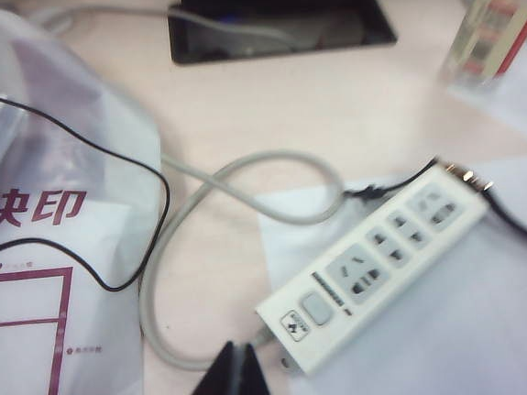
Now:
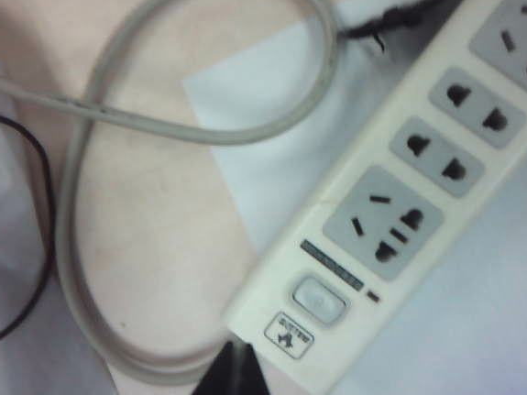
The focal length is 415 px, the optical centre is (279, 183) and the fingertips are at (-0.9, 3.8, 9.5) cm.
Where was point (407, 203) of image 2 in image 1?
[371, 265]
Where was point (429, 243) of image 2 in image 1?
[382, 287]
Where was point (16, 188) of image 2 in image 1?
[154, 213]
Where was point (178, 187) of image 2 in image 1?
[235, 248]
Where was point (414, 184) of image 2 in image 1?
[376, 257]
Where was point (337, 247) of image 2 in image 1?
[332, 280]
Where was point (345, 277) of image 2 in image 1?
[334, 297]
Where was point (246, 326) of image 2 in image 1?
[269, 313]
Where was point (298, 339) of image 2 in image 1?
[300, 328]
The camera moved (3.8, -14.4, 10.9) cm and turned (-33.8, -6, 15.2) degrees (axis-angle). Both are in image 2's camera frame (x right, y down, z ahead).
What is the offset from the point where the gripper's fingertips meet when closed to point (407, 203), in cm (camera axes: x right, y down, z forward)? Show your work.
Same point in image 1: (371, 265)
Lens distortion: small
With the camera's turn undone = (371, 265) rotated by (33.8, 6, -15.2) degrees = (413, -27)
Disparity in y = -27 - 203 = -230 px
Pixels from centre = -27 - 183 = -210 px
Depth = (focal length * move down - pixels from centre * move ahead) / disparity = (415 * (-14.4) - (-210) * 10.9) / (-230) = (-5976 - (-2289)) / (-230) = -3687 / (-230) = 16.0 cm
Right of the camera = (x - centre x) * depth / focal length = (407 - 279) * 16.0 / 415 = 4.9 cm
Down from the camera = (y - centre y) * depth / focal length = (203 - 183) * 16.0 / 415 = 0.8 cm
From the fingertips = (right, down, depth) - fingertips = (4.9, 0.8, 16.0) - (-0.9, 3.8, 9.5) = (5.8, -3.0, 6.5) cm
Would the fingertips close on that exact spot? no
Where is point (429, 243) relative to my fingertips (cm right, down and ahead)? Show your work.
Same point in image 1: (382, 287)
Lens distortion: small
With the camera's turn undone = (382, 287) rotated by (33.8, 6, -15.2) degrees = (428, -5)
Disparity in y = -5 - 243 = -248 px
Pixels from centre = -5 - 183 = -188 px
Depth = (focal length * move down - pixels from centre * move ahead) / disparity = (415 * (-14.4) - (-188) * 10.9) / (-248) = (-5976 - (-2049.2)) / (-248) = -3926.8 / (-248) = 15.8 cm
Right of the camera = (x - centre x) * depth / focal length = (429 - 279) * 15.8 / 415 = 5.7 cm
Down from the camera = (y - centre y) * depth / focal length = (243 - 183) * 15.8 / 415 = 2.3 cm
From the fingertips = (right, down, depth) - fingertips = (5.7, 2.3, 15.8) - (-0.9, 3.8, 9.5) = (6.6, -1.5, 6.3) cm
Would the fingertips close on that exact spot? no
